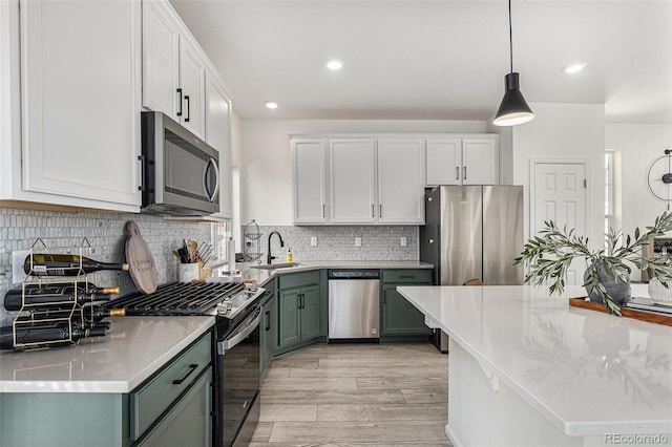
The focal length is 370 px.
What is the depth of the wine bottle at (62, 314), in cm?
124.3
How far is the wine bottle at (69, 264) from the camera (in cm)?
130.4
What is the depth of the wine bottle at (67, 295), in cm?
123.2
